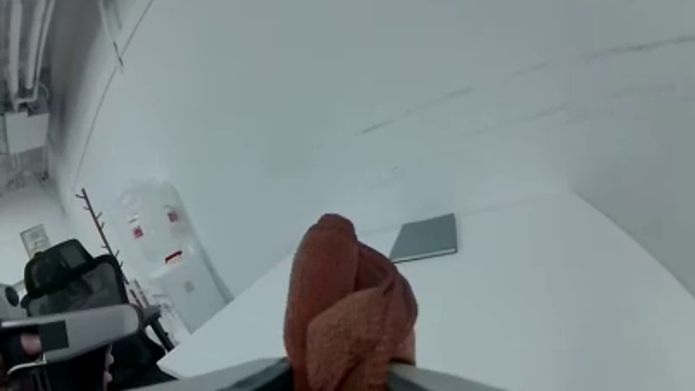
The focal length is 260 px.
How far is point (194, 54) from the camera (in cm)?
95.0
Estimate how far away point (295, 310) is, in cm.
10.8
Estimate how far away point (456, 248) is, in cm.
52.4
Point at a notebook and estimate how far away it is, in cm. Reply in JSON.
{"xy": [425, 236], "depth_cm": 64.1}
